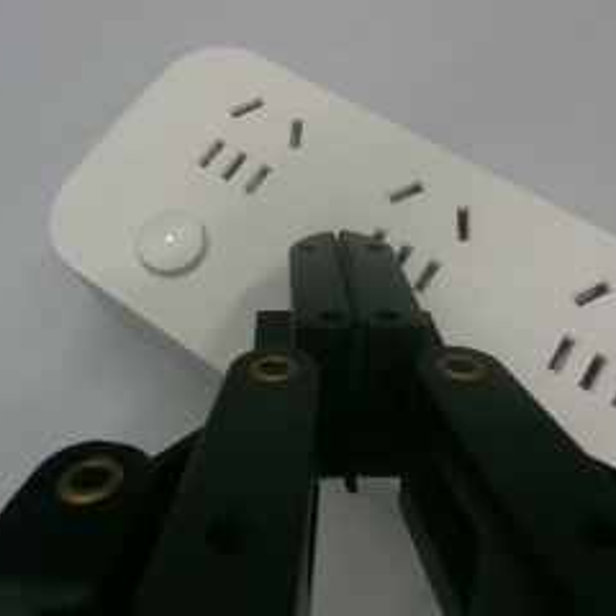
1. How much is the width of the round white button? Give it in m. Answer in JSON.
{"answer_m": 0.014}
